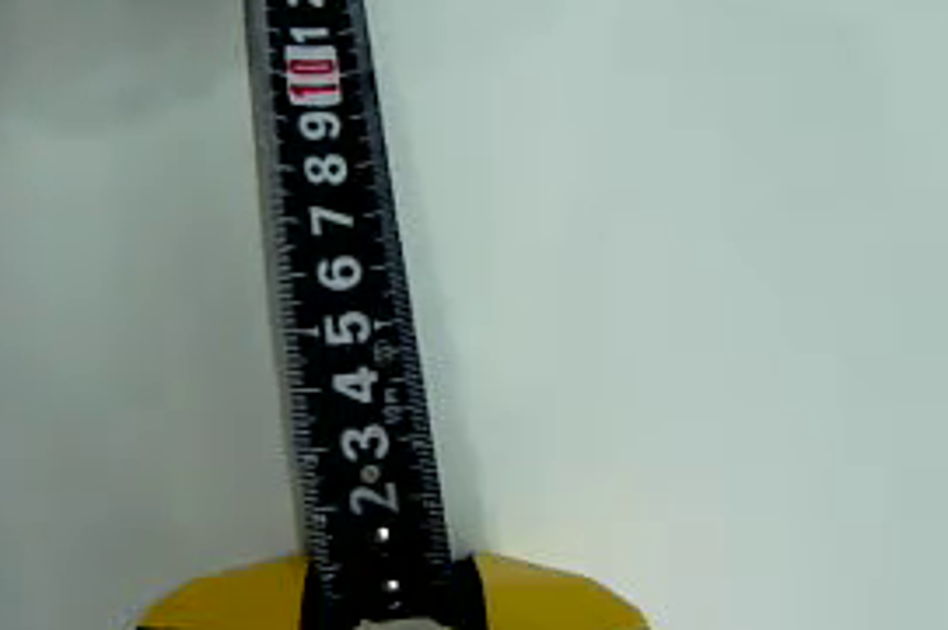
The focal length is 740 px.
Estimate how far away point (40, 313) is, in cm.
14.6
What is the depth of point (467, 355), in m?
0.14
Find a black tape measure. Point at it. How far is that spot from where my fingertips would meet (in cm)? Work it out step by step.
Where the fingertips would meet: at (421, 549), depth ≈ 12.5 cm
Black tape measure: at (362, 439), depth ≈ 11.8 cm
Forward = object depth − fingertip depth = 11.8 − 12.5 = -0.7 cm
Right of the fingertips ≈ -1.0 cm
Down from the fingertips ≈ -2.4 cm
Straight-line distance = √(forward² + right² + down²) = √((-0.7)² + (-1.0)² + (-2.4)²) = 2.7 cm
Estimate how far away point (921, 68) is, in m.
0.15
